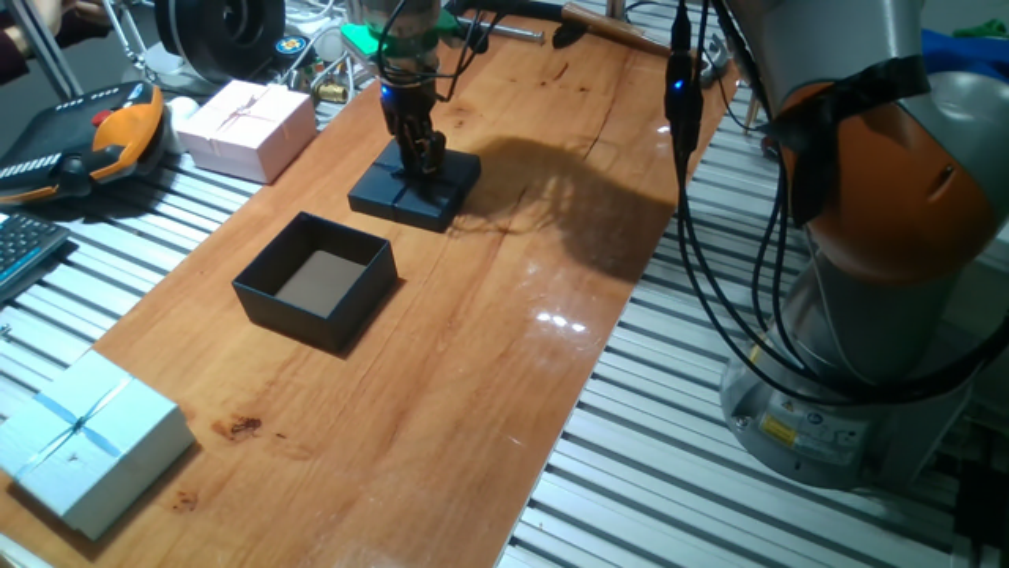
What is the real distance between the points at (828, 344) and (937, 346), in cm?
9.3
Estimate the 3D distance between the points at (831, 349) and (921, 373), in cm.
8.3
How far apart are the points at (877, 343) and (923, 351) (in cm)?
4.1
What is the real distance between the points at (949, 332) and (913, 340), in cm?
3.8
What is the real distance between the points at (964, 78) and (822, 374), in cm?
27.9
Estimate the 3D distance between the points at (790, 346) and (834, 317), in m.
0.05
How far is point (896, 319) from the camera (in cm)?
64.8
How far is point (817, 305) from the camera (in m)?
0.68
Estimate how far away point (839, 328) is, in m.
0.66
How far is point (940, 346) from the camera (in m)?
0.66
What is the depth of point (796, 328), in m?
0.69
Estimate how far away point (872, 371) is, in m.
0.66
